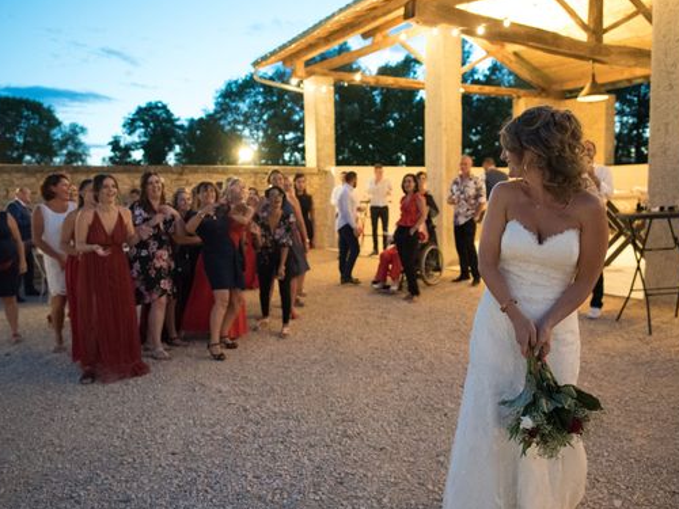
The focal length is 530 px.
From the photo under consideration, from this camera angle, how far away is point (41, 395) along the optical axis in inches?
169

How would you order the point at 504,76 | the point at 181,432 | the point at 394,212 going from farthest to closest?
the point at 504,76
the point at 394,212
the point at 181,432

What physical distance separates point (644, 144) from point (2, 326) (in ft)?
96.1

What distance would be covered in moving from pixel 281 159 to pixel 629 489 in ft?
113

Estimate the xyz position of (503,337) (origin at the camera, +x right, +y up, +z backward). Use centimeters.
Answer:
(60, -30, -194)

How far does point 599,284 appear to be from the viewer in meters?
5.98

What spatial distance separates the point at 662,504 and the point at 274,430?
2.14 m

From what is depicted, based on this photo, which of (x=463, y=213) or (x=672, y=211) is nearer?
(x=672, y=211)

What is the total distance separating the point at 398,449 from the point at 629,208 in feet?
40.9

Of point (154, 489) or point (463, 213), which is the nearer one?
point (154, 489)

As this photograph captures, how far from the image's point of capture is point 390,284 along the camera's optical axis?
26.6 feet

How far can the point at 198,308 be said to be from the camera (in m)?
5.91

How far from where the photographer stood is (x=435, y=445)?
313cm

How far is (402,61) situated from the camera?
37.1 metres

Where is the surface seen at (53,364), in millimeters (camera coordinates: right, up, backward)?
(-2693, -1036, -5087)

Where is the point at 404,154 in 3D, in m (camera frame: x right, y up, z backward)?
(3.83, 5.95, -31.61)

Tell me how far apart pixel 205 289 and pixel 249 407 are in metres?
2.39

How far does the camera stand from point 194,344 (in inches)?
222

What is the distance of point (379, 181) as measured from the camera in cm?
1142

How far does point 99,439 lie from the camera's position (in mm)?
3420

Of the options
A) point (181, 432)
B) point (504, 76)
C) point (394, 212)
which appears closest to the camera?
point (181, 432)

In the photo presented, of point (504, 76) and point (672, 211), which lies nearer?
point (672, 211)

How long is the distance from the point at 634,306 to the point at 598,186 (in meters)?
1.67
